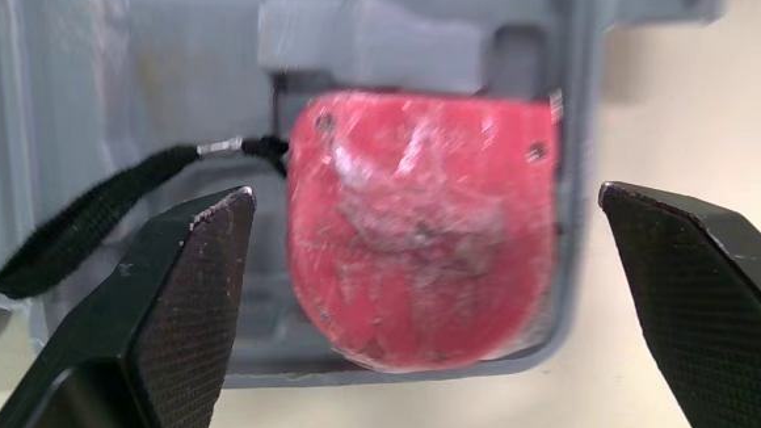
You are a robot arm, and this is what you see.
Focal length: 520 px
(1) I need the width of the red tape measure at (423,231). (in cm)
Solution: About 5.7 centimeters
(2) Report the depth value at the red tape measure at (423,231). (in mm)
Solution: About 109 millimeters
